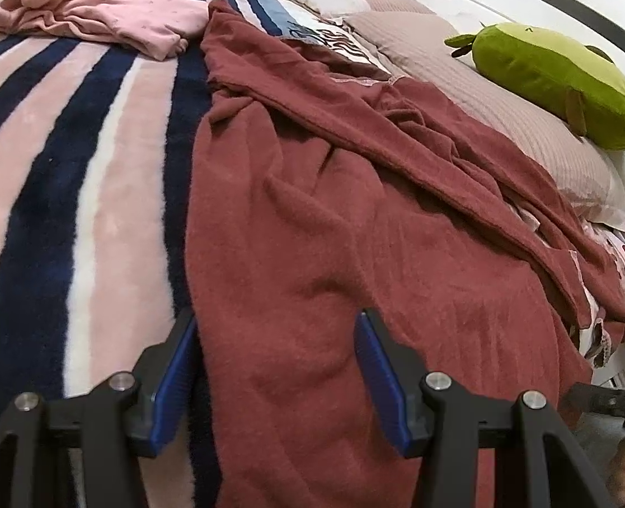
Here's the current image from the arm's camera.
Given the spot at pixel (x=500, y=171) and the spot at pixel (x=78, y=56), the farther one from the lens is the spot at pixel (x=500, y=171).
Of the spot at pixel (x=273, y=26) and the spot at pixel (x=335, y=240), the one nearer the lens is the spot at pixel (x=335, y=240).
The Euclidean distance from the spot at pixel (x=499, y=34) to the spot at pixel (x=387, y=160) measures 477 mm.
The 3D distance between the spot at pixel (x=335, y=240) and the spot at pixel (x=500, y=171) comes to 247 mm.
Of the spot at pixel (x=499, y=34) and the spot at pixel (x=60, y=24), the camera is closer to the spot at pixel (x=60, y=24).
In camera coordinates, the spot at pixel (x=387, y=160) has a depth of 212 mm.
